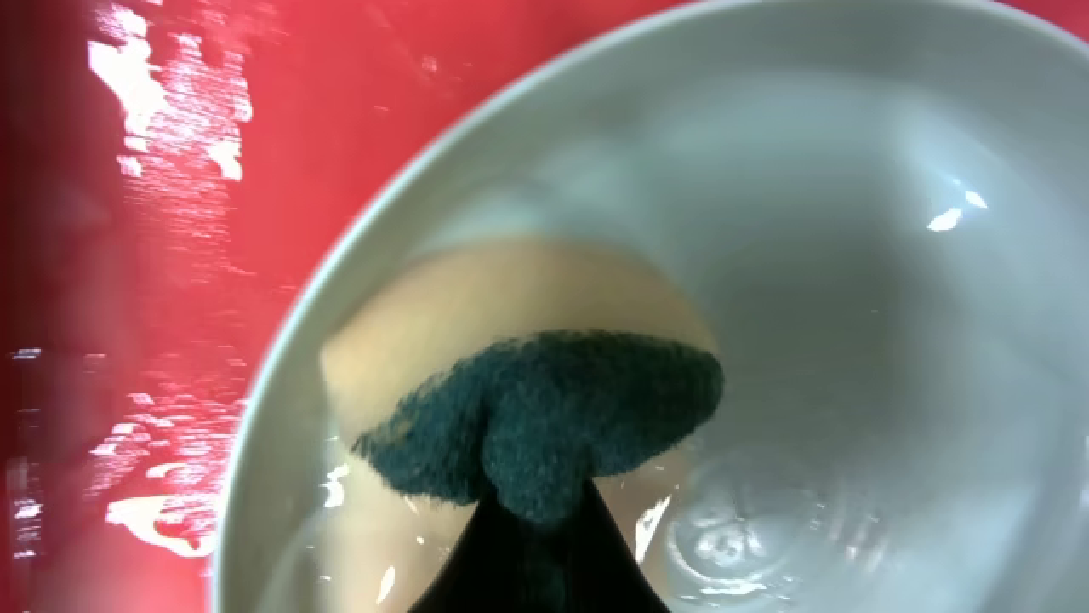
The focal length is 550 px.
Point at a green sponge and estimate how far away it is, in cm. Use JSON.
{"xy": [553, 409], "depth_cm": 8.3}
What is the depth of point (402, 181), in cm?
8.8
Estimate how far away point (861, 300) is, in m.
0.10
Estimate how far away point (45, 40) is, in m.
0.08
